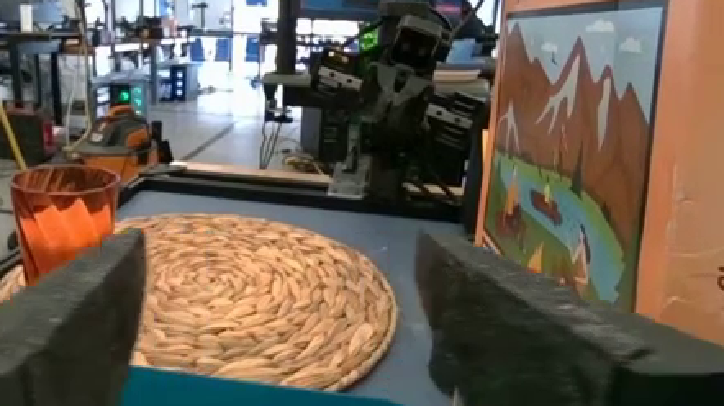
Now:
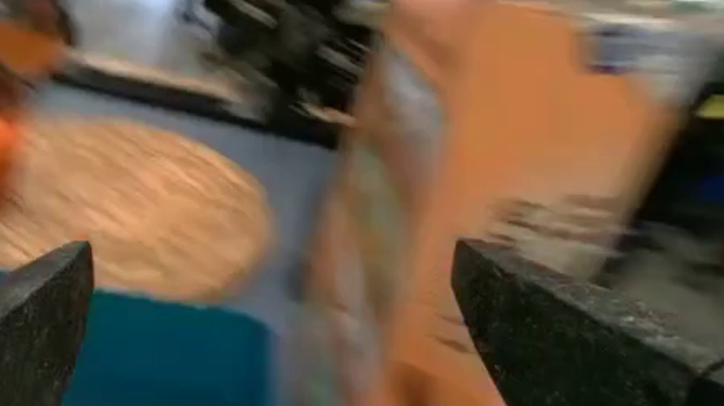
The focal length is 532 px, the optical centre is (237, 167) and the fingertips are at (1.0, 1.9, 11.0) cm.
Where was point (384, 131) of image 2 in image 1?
[531, 127]
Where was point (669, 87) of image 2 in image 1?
out of view
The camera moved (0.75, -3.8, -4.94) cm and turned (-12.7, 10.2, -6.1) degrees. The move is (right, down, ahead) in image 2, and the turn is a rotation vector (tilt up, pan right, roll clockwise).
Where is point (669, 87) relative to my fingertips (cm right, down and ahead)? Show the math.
In image 1: out of view, so can't triangulate
Depth ~ 16.8 cm
Right of the camera ~ 13.9 cm
Down from the camera ~ -2.6 cm
From the fingertips = (right, down, depth) - fingertips = (13.9, -2.6, 16.8) - (1.0, 1.9, 11.0) = (12.9, -4.5, 5.8) cm
Between the fingers? no
